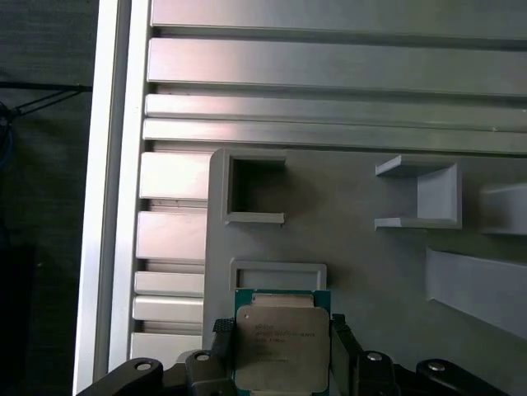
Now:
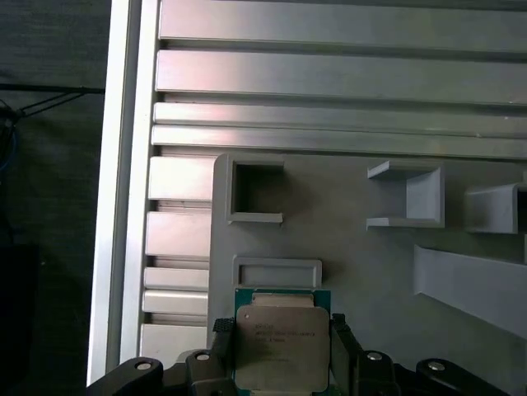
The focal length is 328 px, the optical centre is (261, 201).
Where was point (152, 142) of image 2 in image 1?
[144, 136]
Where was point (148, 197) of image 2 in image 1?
[139, 196]
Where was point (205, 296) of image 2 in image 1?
[200, 302]
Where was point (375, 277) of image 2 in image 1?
[384, 282]
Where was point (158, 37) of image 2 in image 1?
[150, 24]
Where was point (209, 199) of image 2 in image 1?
[205, 198]
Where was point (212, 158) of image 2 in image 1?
[208, 154]
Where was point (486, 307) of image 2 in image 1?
[513, 318]
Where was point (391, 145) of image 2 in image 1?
[401, 140]
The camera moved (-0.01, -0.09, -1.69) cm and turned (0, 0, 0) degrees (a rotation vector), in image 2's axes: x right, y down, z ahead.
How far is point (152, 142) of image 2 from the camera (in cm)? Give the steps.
Same point in image 1: (144, 136)
Lens distortion: small
Without the rotation = (144, 136) rotated by (0, 0, 0) degrees = (144, 136)
Disparity in x = 144 − 152 = -8 px, too small to triangulate
Depth by eye ≈ 23.8 cm
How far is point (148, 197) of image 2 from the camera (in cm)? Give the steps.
Same point in image 1: (139, 196)
Lens distortion: small
Without the rotation = (139, 196) rotated by (0, 0, 0) degrees = (139, 196)
Disparity in x = 139 − 148 = -9 px, too small to triangulate
Depth by eye ≈ 23.7 cm
